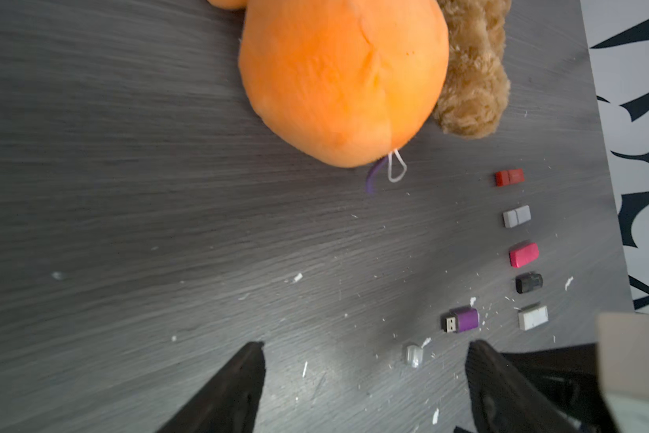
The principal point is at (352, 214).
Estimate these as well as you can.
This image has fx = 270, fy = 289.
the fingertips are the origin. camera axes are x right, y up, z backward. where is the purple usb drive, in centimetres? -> (9.5, -4.9, -15.7)
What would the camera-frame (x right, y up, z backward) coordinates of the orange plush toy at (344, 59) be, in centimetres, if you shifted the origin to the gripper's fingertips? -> (-0.8, 11.3, -2.4)
